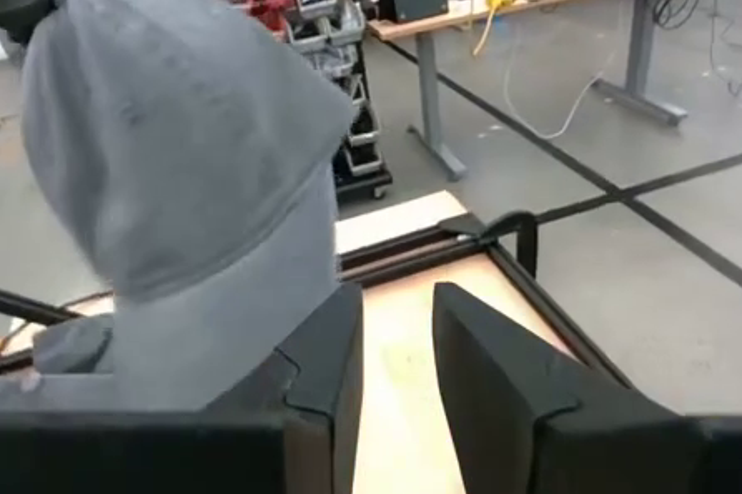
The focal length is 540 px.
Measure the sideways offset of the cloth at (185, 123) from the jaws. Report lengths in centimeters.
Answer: 8 cm left
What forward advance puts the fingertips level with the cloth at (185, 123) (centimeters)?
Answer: 13 cm
